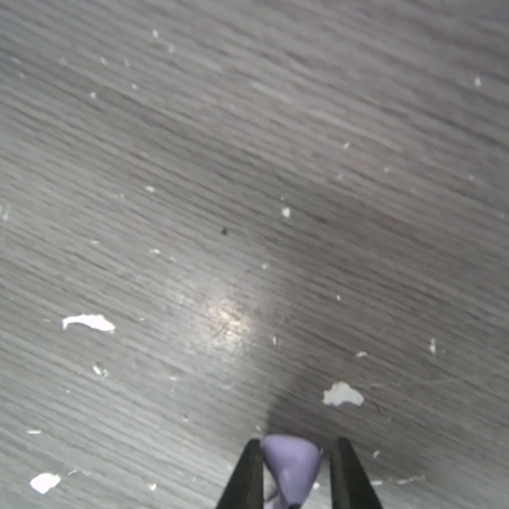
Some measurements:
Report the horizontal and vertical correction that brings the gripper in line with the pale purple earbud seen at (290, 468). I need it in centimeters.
0.1 centimeters to the left; 0.1 centimeters down
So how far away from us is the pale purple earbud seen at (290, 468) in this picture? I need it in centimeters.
About 9.3 centimeters
